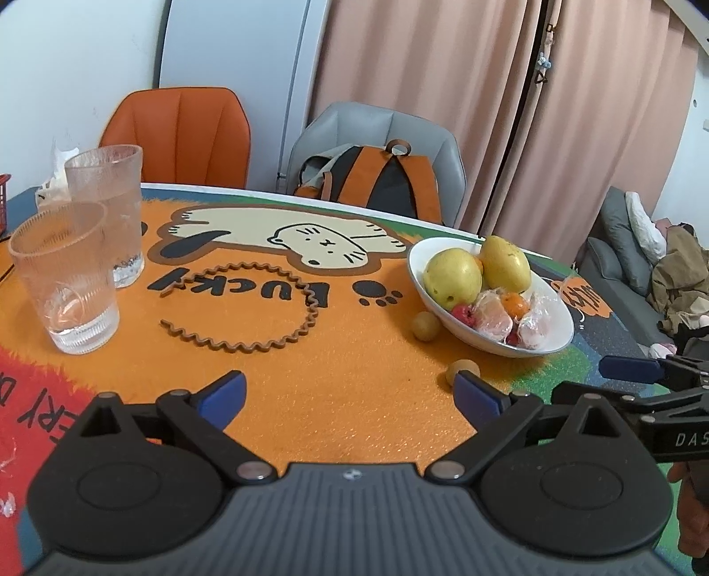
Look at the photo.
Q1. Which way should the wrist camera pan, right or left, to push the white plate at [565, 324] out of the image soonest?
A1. left

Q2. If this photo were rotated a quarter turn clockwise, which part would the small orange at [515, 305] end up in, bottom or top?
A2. bottom

